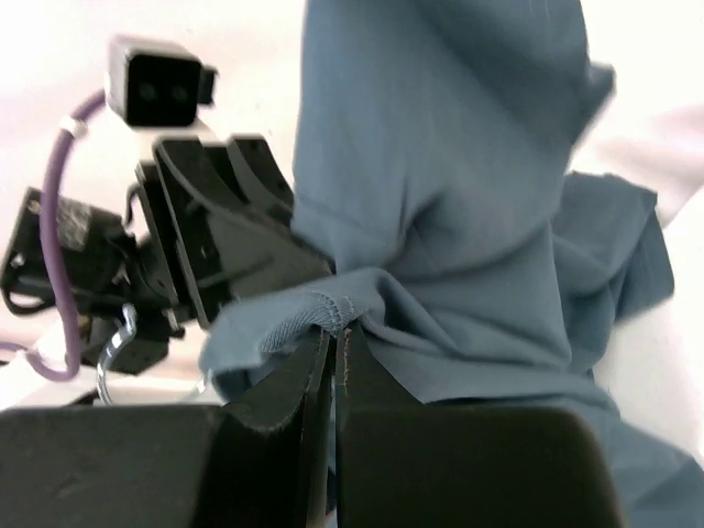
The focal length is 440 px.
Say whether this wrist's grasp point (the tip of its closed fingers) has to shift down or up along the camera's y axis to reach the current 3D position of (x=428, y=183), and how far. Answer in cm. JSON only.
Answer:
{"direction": "up", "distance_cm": 5.3}

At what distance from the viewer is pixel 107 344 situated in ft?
1.037

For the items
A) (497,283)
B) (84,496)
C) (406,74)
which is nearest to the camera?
(84,496)

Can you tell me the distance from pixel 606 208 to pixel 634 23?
0.838ft

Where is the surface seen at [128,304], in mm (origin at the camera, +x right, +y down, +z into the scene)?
(-155, 25, 296)

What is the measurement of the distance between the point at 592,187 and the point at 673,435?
223mm

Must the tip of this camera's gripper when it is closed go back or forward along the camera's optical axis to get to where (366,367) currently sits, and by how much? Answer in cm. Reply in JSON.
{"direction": "back", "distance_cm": 5.4}

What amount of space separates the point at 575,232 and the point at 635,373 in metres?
0.143

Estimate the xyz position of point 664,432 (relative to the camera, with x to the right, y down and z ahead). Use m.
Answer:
(0.265, 0.141, 0.366)

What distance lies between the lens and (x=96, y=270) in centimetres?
26.2

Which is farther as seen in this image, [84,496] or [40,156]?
[40,156]

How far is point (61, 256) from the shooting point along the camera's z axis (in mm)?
244

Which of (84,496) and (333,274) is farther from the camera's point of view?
(333,274)

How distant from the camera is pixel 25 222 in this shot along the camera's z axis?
0.239 meters

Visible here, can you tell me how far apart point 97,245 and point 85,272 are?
17mm

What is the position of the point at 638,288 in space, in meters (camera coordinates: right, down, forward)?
(0.253, 0.019, 0.383)

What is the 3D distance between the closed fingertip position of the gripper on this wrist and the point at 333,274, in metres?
0.031

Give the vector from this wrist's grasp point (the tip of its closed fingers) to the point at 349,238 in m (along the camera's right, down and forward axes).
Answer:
(0.003, -0.031, 0.021)

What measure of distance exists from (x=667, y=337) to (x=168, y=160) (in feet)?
1.385

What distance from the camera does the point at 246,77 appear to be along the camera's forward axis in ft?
2.191

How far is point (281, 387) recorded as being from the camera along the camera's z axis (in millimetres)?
84

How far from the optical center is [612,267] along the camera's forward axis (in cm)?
35.1

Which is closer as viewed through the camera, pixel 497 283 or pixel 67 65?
pixel 497 283

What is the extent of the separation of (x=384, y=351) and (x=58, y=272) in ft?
0.659

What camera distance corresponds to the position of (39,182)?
1.921 ft

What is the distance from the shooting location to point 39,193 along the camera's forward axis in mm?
244

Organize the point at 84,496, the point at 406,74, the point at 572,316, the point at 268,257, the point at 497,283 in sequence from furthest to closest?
the point at 572,316, the point at 497,283, the point at 268,257, the point at 406,74, the point at 84,496
